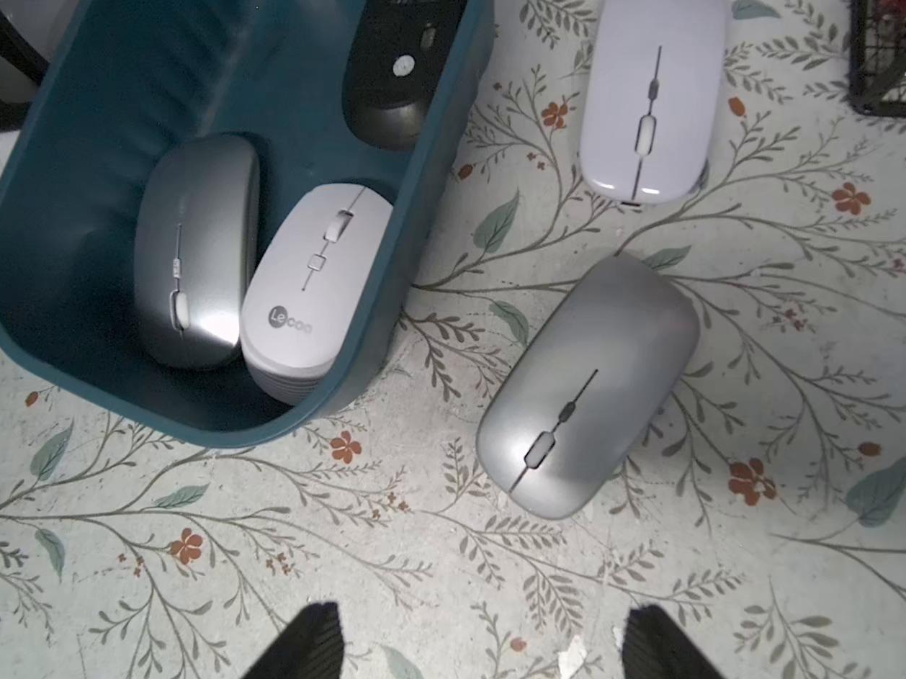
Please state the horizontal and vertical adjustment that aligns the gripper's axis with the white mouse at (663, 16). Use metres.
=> right 0.076; up 0.118
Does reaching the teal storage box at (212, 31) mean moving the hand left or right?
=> left
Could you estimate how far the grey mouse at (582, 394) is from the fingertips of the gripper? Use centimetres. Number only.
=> 11.2
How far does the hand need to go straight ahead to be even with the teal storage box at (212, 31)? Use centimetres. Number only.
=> 22.8
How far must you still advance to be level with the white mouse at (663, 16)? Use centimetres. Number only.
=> 19.6
